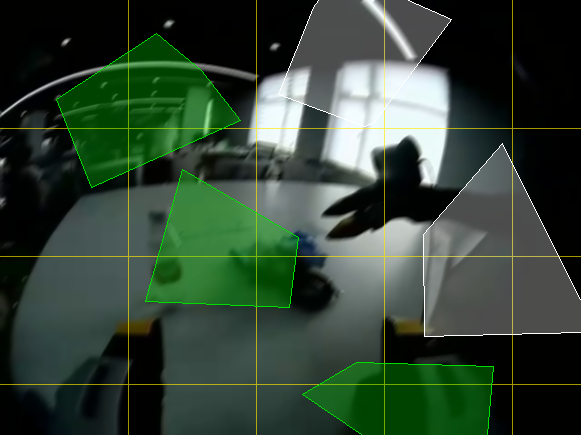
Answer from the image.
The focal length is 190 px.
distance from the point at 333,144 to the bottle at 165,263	298cm.
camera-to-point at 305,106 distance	288cm.
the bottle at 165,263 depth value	24cm.
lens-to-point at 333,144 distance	271cm.
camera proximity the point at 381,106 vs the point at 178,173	The point at 381,106.
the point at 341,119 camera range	247cm.
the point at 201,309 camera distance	30cm.
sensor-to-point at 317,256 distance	39cm.
